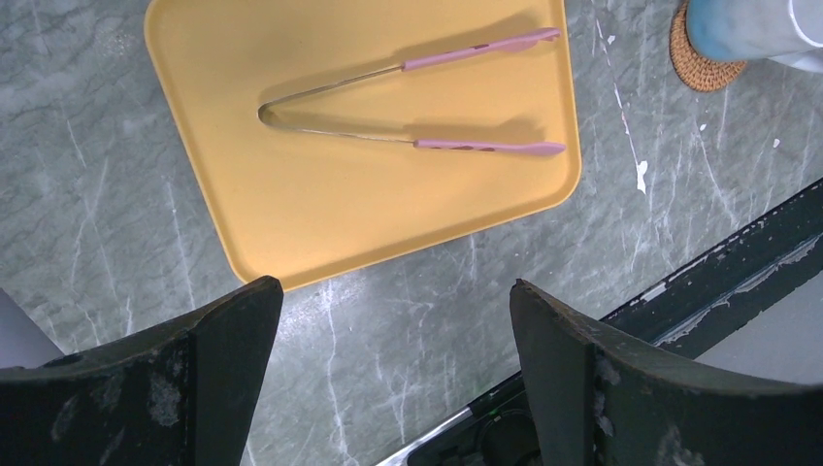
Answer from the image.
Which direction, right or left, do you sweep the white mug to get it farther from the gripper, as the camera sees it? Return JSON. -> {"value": "right"}
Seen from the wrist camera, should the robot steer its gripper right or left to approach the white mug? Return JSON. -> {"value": "right"}
